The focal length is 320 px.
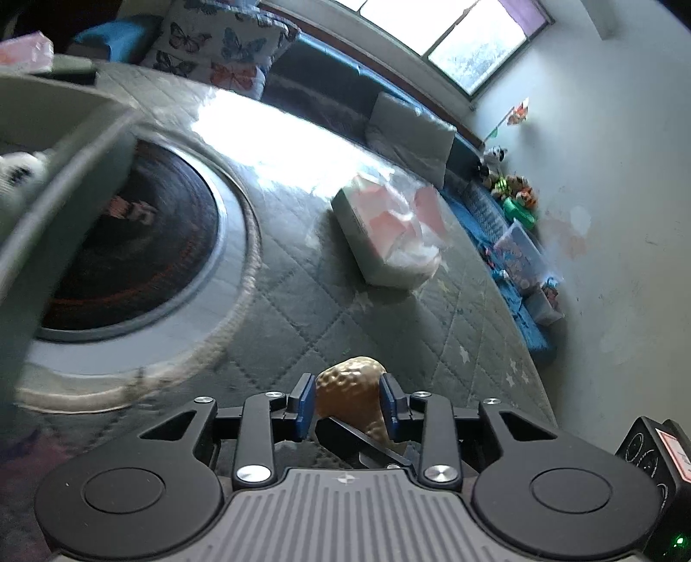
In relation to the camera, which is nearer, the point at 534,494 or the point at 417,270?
the point at 534,494

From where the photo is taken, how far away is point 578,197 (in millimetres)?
1592

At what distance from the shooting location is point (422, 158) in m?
1.791

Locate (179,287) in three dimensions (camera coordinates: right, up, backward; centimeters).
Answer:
(-11.6, 1.2, -19.9)

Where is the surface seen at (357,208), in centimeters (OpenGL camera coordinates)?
(0.9, 10.0, -32.3)

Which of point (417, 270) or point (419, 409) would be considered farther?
point (417, 270)

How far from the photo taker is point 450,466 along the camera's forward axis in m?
0.064

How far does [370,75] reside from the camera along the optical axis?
1539mm

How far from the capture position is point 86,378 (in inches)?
5.04

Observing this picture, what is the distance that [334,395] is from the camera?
0.151 metres

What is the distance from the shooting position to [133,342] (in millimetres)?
159

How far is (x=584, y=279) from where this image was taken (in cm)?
153.6

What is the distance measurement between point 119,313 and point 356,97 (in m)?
1.864

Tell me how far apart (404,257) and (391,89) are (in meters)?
1.830

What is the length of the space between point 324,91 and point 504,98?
5.640ft

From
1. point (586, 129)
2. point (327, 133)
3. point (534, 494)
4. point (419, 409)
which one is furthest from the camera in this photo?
point (586, 129)

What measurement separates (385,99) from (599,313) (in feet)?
5.742

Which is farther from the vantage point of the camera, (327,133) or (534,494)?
(327,133)

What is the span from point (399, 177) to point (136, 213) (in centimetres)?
50.0

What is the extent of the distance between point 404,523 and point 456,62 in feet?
10.451

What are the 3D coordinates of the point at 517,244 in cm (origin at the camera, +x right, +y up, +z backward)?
(98.9, 35.2, -167.4)

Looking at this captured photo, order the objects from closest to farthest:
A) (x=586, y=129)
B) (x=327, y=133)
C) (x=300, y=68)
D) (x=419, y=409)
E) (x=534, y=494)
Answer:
(x=534, y=494), (x=419, y=409), (x=327, y=133), (x=300, y=68), (x=586, y=129)

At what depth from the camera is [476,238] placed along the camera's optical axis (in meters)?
1.755
